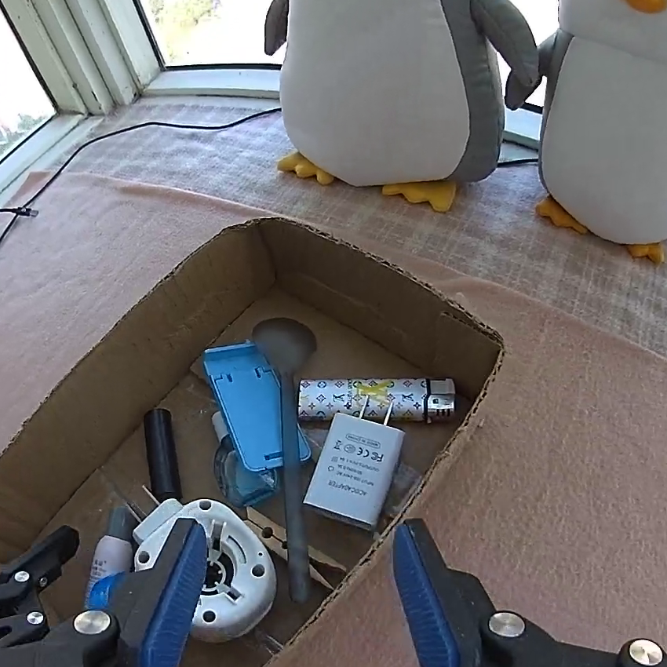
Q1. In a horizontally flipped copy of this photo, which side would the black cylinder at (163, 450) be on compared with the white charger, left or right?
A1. Right.

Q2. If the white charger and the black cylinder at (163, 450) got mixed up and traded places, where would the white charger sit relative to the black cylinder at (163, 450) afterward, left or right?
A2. Left.

